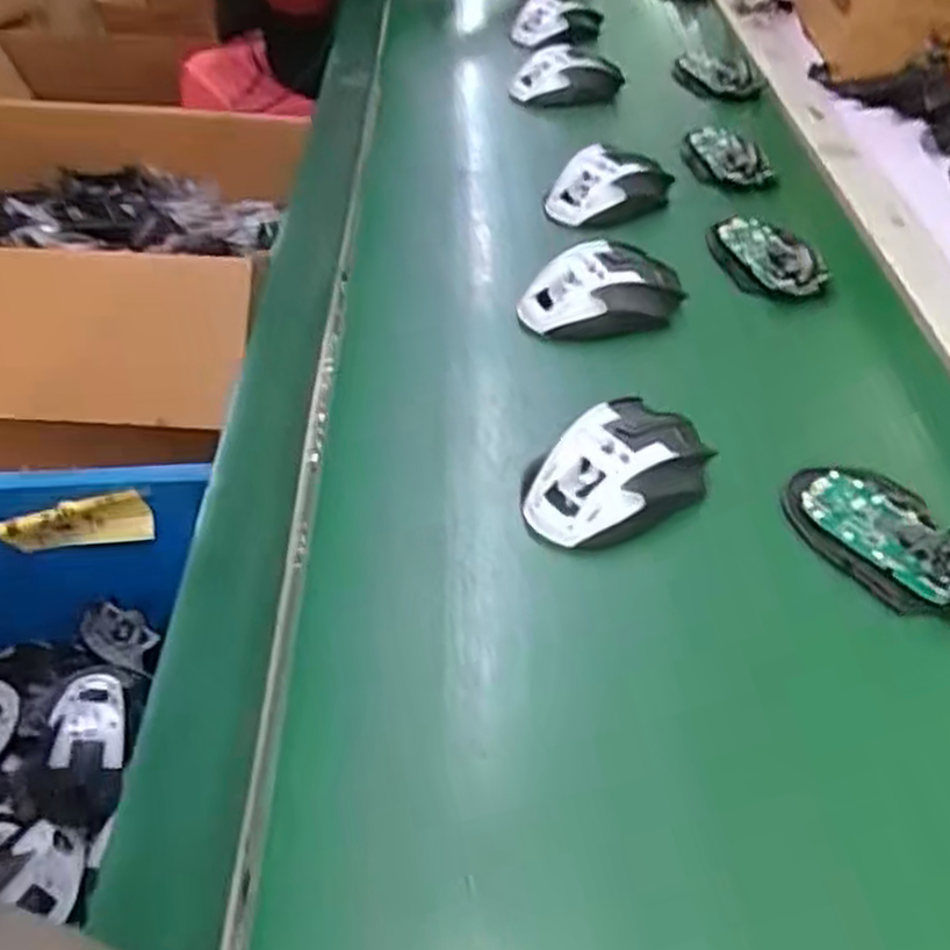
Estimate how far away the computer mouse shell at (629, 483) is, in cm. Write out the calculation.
Endpoints: (525, 525), (695, 428)
Physical span ≈ 10.6 cm
Span in pixels = sqrt((695 - 525)^2 + (525 - 428)^2) = 196 px
Focal length ≈ 900 px
Distance from the camera = focal length * physical span / span in pixels = 900 * 10.6 / 196 = 48.7 cm
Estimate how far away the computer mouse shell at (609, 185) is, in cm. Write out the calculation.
Endpoints: (553, 185), (673, 184)
Physical span ≈ 9.7 cm
Span in pixels = sqrt((673 - 553)^2 + (185 - 184)^2) = 120 px
Distance from the camera = focal length * physical span / span in pixels = 900 * 9.7 / 120 = 72.8 cm
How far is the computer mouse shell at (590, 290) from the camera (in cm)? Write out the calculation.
Endpoints: (516, 310), (681, 283)
Physical span ≈ 11.5 cm
Span in pixels = sqrt((681 - 516)^2 + (310 - 283)^2) = 167 px
Distance from the camera = focal length * physical span / span in pixels = 900 * 11.5 / 167 = 62.0 cm
